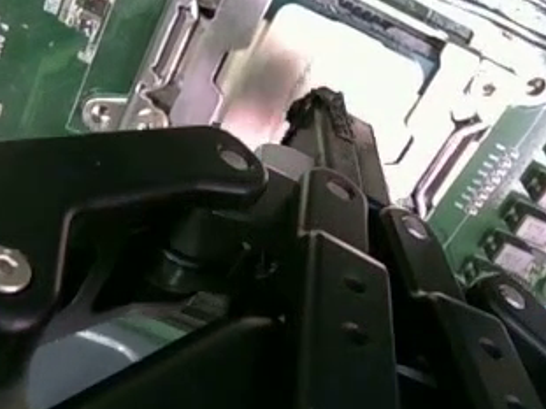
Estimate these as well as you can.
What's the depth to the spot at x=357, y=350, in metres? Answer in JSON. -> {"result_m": 0.082}
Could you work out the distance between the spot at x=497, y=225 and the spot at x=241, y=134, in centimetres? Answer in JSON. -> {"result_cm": 7.7}
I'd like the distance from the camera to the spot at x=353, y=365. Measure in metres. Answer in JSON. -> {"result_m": 0.079}
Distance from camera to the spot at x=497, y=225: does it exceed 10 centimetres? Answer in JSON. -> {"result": true}
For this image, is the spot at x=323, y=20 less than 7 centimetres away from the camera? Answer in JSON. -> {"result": false}
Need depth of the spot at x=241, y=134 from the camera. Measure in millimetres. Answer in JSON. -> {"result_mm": 173}
